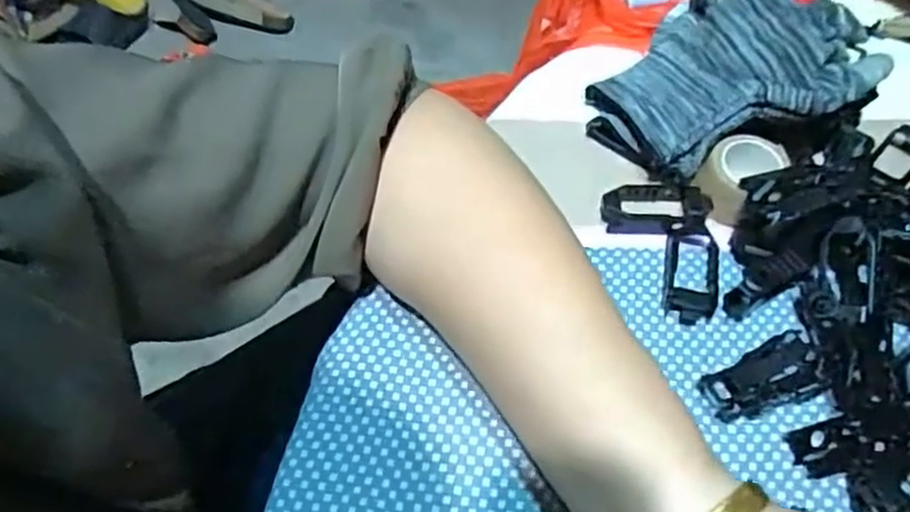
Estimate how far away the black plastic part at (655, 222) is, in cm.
33.4
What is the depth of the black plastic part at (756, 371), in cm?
28.3
